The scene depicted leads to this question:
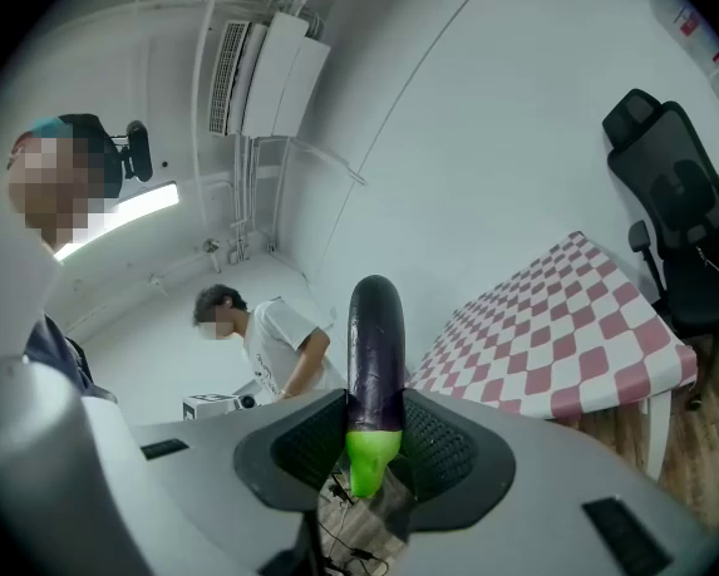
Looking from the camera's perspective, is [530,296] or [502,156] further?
[502,156]

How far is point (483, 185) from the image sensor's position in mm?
907

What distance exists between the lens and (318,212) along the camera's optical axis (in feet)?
6.72

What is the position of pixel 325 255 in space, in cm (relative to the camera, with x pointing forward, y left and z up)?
(228.5, 41.3, 39.7)

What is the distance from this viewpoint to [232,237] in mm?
2327

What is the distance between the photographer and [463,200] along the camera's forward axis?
1025 millimetres

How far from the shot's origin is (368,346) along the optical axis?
0.357ft

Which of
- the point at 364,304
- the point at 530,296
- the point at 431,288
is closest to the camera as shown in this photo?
the point at 364,304

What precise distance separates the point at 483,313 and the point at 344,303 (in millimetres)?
1780

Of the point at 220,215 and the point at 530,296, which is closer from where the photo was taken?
the point at 530,296

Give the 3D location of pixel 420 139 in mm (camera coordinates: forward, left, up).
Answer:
(1035, -385, 983)

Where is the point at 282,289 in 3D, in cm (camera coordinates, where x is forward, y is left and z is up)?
(273.1, 113.4, -1.4)

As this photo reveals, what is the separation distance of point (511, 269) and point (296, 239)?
2511 mm

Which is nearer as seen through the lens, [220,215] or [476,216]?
[476,216]

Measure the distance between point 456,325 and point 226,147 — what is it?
2595mm

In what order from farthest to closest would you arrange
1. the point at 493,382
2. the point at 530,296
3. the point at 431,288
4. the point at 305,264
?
the point at 305,264, the point at 431,288, the point at 530,296, the point at 493,382

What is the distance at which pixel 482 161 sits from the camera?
33.51 inches

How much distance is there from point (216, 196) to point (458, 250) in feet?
8.09

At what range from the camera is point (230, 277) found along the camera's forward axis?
2.50 m

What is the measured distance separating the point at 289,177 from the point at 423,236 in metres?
1.82

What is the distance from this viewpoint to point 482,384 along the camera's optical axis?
470mm

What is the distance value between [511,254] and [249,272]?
10.087 ft

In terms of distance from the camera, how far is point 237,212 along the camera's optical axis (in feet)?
6.73
